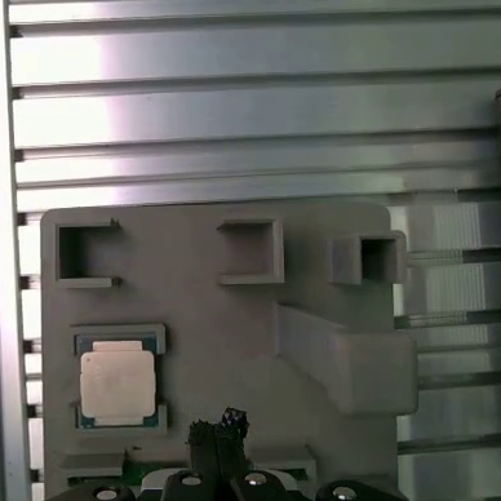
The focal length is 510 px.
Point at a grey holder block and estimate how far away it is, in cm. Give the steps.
Location: (366, 369)
Opposite edges: (335, 405), (352, 330)
Size in the image = √((352 - 335)² + (405 - 330)²) = 77 px
Real size ≈ 2.7 cm
Depth = focal length · real size / size in the image = 510 · 2.7 / 77 = 17.9 cm
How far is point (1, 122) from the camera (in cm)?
32.2
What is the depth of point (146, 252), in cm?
31.7
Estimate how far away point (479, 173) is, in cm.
33.0
